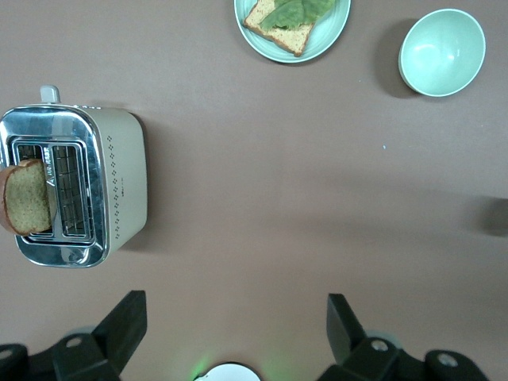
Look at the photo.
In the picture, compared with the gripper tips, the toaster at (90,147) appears higher.
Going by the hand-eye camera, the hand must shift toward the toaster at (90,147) up.
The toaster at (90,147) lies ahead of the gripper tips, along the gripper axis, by 11.1 in.
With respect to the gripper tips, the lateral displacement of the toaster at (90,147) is 8.9 in to the left.
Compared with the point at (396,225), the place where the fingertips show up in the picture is lower.
